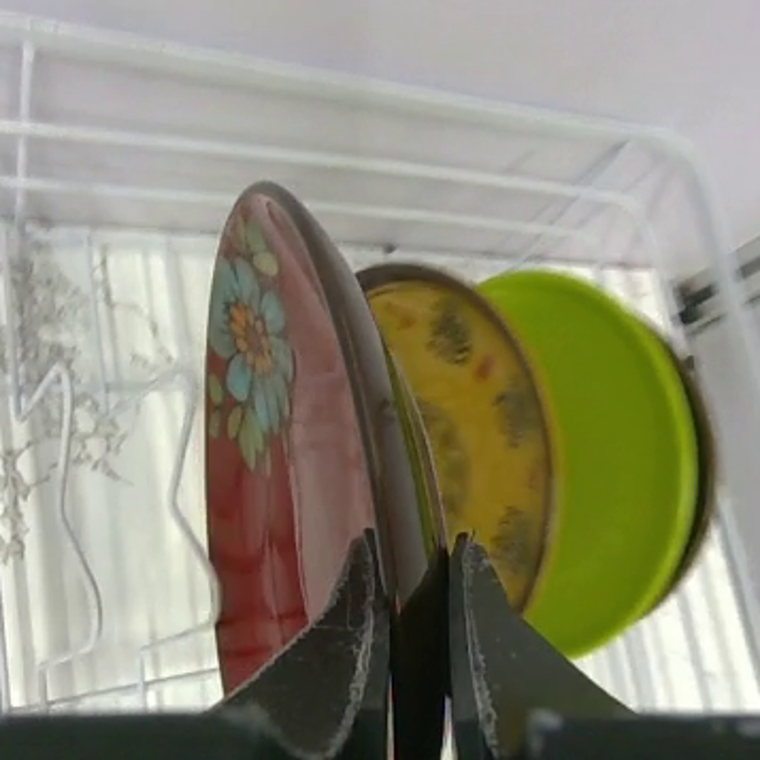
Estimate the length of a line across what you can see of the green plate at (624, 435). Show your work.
Real size ≈ 12.4 cm
Opposite edges: (576, 280), (626, 627)
Apparent size = sqrt((626 - 576)^2 + (627 - 280)^2) = 351 px
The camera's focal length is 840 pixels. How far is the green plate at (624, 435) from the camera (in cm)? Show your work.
Depth = focal length * real size / apparent size = 840 * 12.4 / 351 = 29.7 cm
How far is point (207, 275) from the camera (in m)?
0.367
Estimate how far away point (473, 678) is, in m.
0.085
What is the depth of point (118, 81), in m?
0.265
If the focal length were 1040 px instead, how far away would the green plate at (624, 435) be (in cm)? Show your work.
Depth = focal length * real size / apparent size = 1040 * 12.4 / 351 = 36.7 cm
